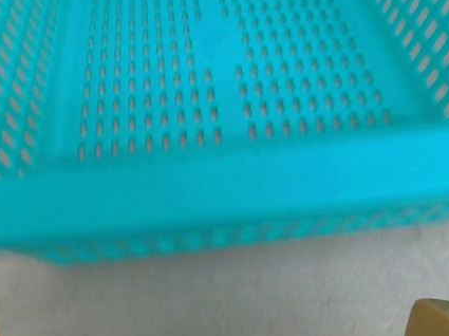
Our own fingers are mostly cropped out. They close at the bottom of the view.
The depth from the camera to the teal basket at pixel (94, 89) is 9 inches.
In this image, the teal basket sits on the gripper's left.
